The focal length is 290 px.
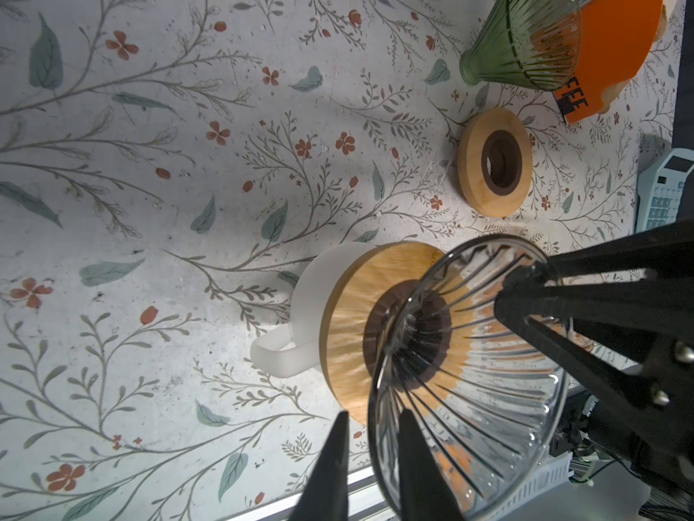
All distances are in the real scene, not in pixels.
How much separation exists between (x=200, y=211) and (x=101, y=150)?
2.27 inches

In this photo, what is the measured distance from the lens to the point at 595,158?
0.390m

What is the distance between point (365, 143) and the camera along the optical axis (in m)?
0.249

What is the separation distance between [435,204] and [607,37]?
0.234 meters

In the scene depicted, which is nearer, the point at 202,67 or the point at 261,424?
the point at 202,67

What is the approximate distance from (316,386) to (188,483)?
10.3 cm

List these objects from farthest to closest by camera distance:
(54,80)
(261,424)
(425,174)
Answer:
(425,174) → (261,424) → (54,80)

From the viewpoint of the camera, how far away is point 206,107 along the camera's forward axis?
0.203m

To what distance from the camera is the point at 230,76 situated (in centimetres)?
20.7

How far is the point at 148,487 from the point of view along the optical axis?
207mm

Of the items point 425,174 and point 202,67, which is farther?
point 425,174

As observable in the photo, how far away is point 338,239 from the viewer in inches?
9.72

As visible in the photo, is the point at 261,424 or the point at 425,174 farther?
the point at 425,174

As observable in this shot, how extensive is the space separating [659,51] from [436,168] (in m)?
0.523

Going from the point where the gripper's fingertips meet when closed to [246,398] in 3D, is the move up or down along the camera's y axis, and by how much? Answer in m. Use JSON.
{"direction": "down", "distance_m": 0.045}

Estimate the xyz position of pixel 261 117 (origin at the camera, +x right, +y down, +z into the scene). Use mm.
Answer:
(-60, -96, 216)

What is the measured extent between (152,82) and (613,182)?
0.577m

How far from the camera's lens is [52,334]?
7.21 inches

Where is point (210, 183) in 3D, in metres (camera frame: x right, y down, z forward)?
(-0.091, -0.049, 0.207)

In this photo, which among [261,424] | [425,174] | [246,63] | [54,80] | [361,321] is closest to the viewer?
[361,321]

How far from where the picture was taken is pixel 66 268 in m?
0.183

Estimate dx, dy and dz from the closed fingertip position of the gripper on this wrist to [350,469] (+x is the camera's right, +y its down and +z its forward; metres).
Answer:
(-0.004, 0.126, 0.173)

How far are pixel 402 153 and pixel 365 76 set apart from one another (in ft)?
0.218

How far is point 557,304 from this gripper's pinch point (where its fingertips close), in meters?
0.089

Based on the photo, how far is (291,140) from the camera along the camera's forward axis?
0.740 feet

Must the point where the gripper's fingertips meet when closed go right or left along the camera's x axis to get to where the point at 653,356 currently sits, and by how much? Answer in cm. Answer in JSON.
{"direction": "right", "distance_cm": 11.2}

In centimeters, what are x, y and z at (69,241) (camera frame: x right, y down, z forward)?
(-15.7, -1.0, 18.3)
